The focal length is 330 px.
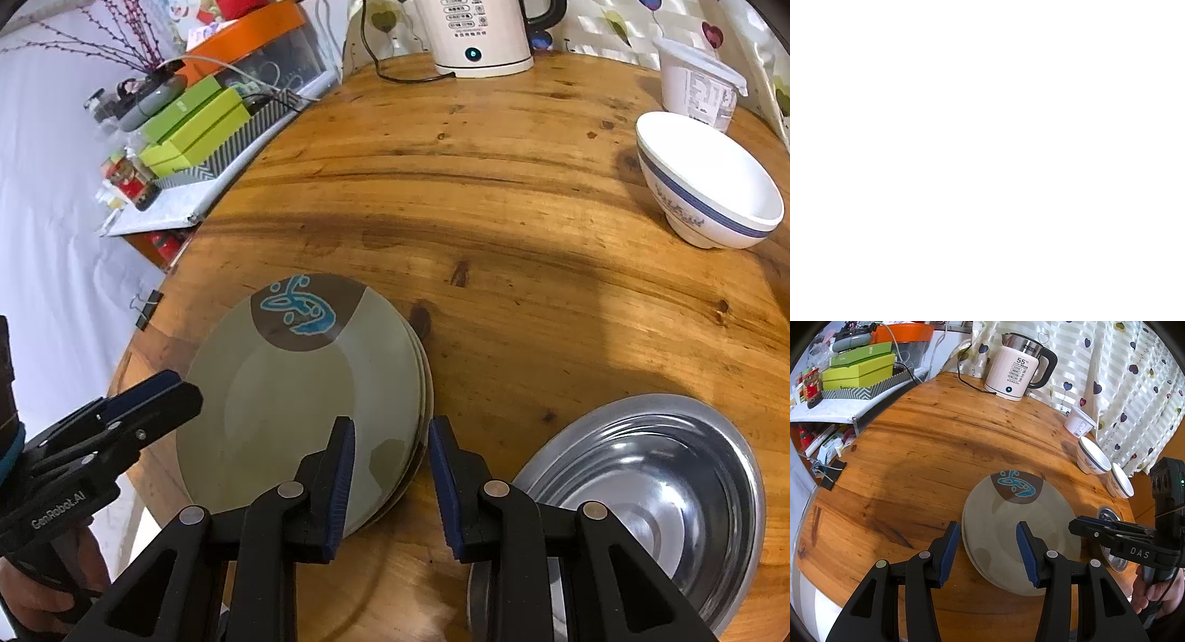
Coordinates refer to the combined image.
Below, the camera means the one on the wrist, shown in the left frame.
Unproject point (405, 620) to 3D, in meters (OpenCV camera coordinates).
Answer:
(0.006, 0.140, 0.107)

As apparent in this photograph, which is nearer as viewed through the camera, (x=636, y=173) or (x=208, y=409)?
(x=208, y=409)

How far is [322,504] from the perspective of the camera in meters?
0.071

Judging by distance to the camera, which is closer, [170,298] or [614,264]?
[614,264]

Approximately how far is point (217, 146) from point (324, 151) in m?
0.270

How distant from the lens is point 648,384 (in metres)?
0.126

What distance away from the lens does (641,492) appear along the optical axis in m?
0.097

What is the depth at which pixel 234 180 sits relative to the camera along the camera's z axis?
451 millimetres

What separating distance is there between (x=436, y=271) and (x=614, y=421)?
0.134 m

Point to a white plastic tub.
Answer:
(699, 85)

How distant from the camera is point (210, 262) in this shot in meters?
0.299

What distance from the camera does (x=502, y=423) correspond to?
144mm

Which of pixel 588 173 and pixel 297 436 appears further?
pixel 588 173

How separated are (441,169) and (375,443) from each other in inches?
8.53

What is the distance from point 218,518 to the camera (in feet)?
0.206

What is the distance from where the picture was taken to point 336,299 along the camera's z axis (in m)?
0.168

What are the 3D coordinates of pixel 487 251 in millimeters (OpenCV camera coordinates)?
(57, -43, 194)

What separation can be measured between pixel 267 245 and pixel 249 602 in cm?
27.6
